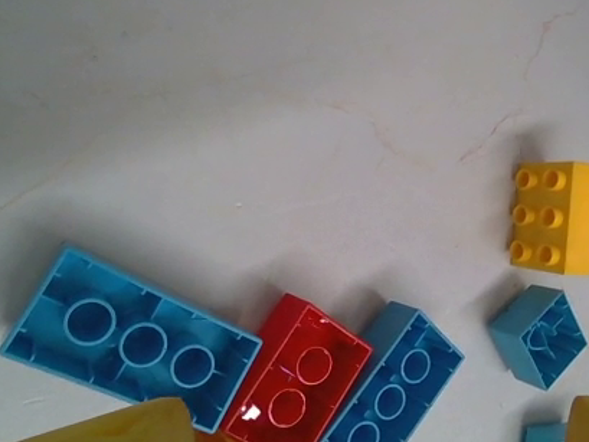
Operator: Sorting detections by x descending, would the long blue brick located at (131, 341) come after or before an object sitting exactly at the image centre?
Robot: after
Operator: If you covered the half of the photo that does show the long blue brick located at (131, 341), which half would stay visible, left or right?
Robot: right
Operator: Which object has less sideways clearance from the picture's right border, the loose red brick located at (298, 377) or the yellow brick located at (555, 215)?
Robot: the yellow brick
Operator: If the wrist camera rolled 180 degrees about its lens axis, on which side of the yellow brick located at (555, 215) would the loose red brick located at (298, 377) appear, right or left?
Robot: right
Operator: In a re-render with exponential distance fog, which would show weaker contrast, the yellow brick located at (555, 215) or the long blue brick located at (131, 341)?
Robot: the yellow brick
